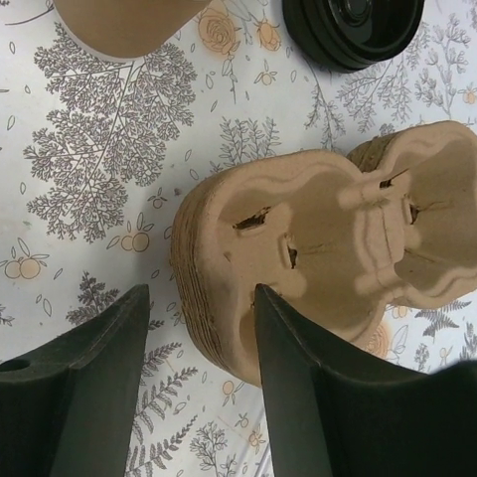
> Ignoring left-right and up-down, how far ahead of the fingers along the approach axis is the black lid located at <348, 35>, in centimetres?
Approximately 17.9cm.
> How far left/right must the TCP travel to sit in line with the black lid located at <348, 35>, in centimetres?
Right by 9.2cm.
